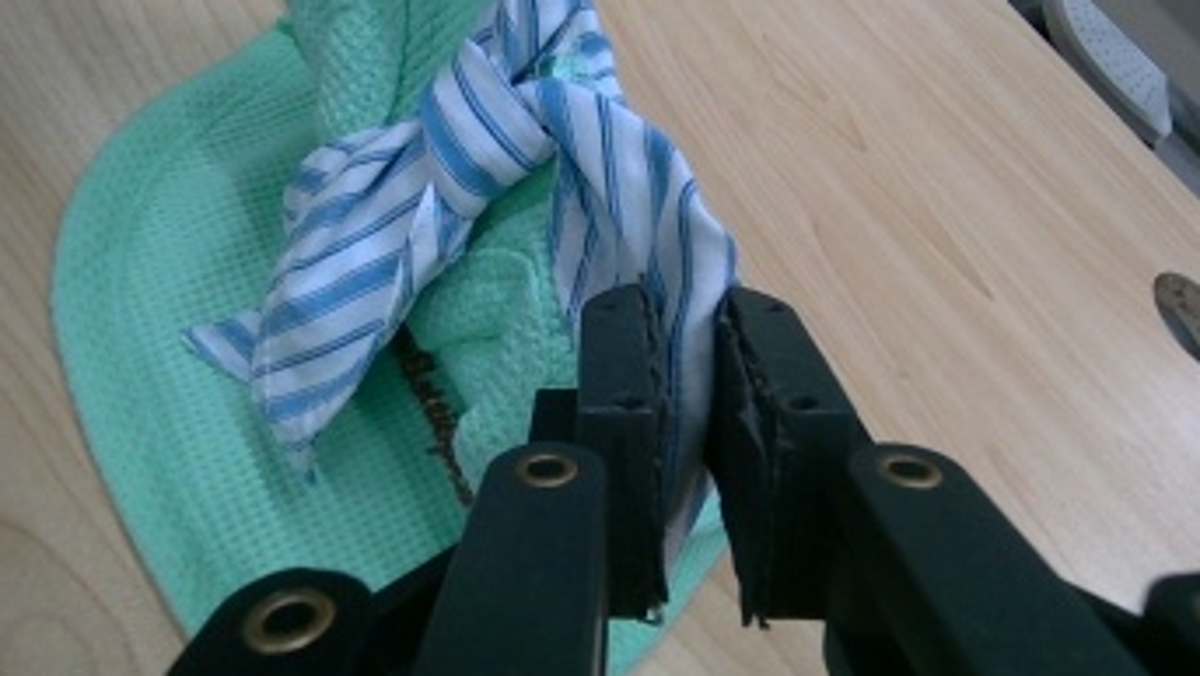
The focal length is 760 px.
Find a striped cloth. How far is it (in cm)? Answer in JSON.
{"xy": [390, 190], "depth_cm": 10.9}
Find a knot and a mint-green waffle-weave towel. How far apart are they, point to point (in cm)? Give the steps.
Knot: at (488, 141), depth ~ 10.1 cm
Mint-green waffle-weave towel: at (169, 239), depth ~ 17.1 cm
Difference across the image ~ 8.4 cm
Depth difference = 17.1 - 10.1 = 7.0 cm
Total distance = sqrt(difference across the image**2 + depth difference**2) = sqrt(8.4**2 + 7.0**2) = 10.9 cm
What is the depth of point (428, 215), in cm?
10.5
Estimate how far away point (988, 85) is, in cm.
34.7
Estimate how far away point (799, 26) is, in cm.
31.3
